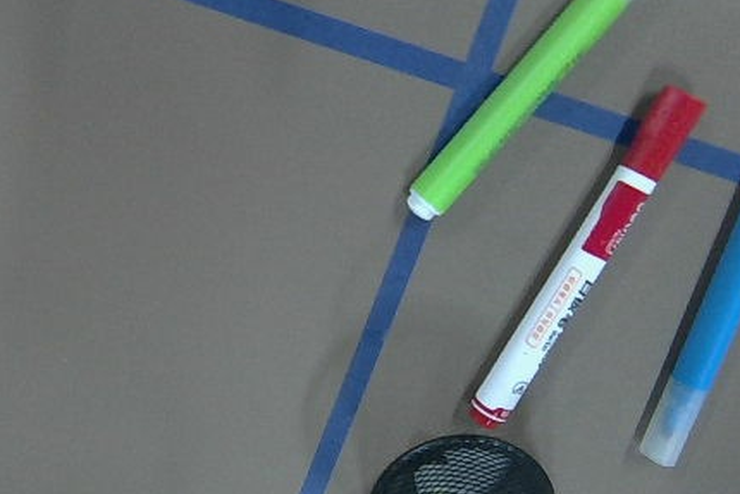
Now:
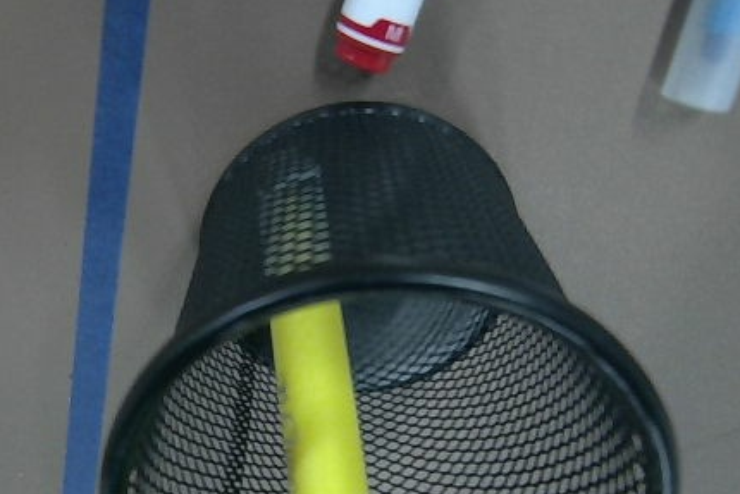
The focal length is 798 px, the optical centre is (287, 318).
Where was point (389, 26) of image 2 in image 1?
[502, 411]
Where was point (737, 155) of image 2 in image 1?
[679, 481]
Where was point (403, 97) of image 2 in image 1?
[499, 435]
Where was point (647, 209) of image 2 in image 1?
out of view
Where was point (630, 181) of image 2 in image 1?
[620, 489]
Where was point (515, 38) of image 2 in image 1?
[562, 413]
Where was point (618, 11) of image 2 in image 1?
[618, 405]
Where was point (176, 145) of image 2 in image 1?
[368, 446]
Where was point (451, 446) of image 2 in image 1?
out of view
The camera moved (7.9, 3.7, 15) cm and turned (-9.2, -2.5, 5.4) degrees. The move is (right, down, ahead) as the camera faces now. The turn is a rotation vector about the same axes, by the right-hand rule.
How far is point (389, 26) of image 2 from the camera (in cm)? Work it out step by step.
In image 1: (502, 411)
Lens distortion: small
Corrected for the turn = (502, 411) rotated by (9.2, 2.5, -5.4) degrees = (541, 260)
Shift in y = 260 - 26 = 234 px
Pixels from centre = 260 - 318 = -58 px
Depth = (focal length * move down - pixels from centre * move ahead) / shift = (798 * 3.7 - (-58) * 15) / 234 = (2952.6 - (-870)) / 234 = 3822.6 / 234 = 16.3 cm
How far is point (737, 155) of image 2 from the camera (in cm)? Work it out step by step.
In image 1: (679, 481)
Lens distortion: small
Corrected for the turn = (679, 481) rotated by (9.2, 2.5, -5.4) degrees = (724, 314)
Shift in y = 314 - 155 = 159 px
Pixels from centre = 314 - 318 = -4 px
Depth = (focal length * move down - pixels from centre * move ahead) / shift = (798 * 3.7 - (-4) * 15) / 159 = (2952.6 - (-60)) / 159 = 3012.6 / 159 = 18.9 cm
